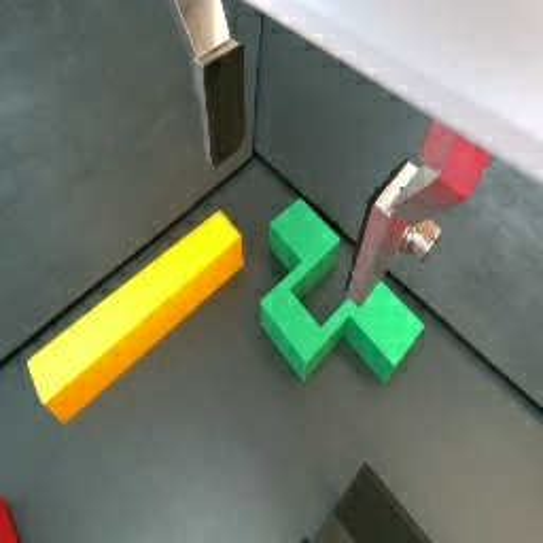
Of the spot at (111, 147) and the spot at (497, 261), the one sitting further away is the spot at (111, 147).
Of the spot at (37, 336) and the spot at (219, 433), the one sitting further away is the spot at (37, 336).
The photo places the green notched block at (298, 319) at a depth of 12 inches.
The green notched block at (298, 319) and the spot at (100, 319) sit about 7 inches from each other.
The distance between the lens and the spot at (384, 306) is 12 inches.
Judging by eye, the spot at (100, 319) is 11 inches from the camera.
